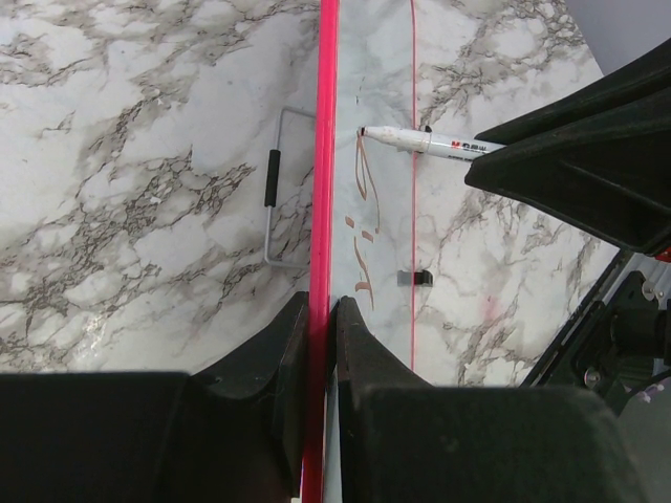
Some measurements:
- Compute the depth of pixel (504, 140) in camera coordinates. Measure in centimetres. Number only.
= 18.0
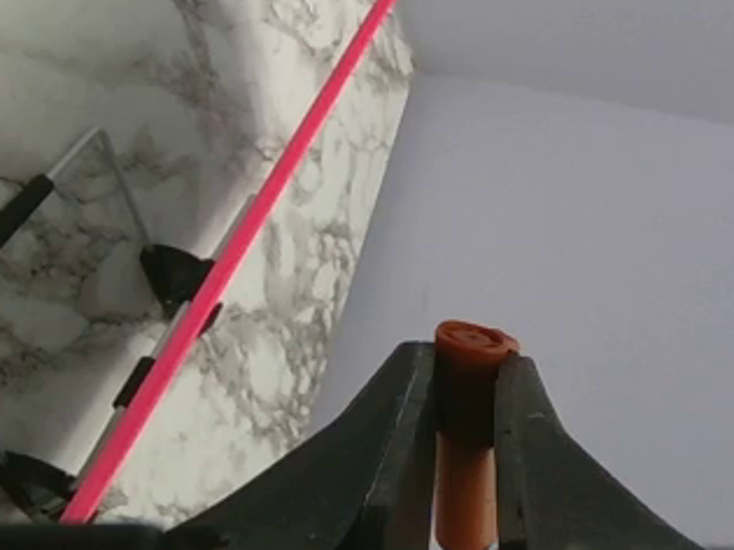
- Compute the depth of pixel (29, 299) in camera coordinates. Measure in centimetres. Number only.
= 49.0
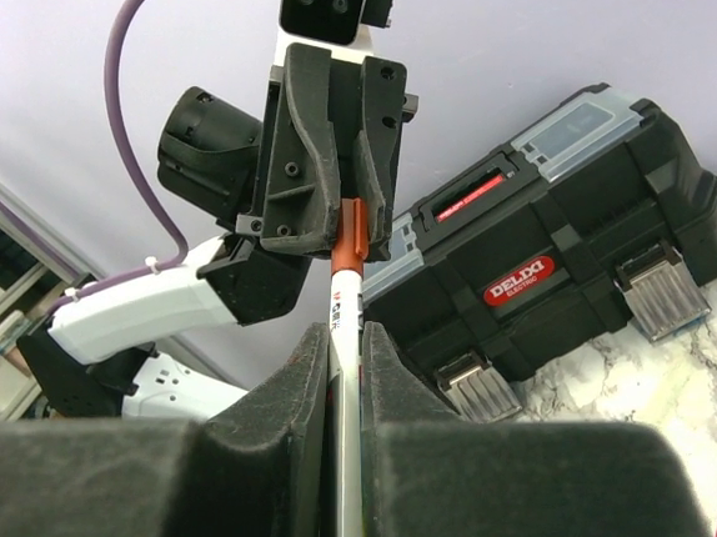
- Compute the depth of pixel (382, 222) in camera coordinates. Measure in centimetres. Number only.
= 17.1
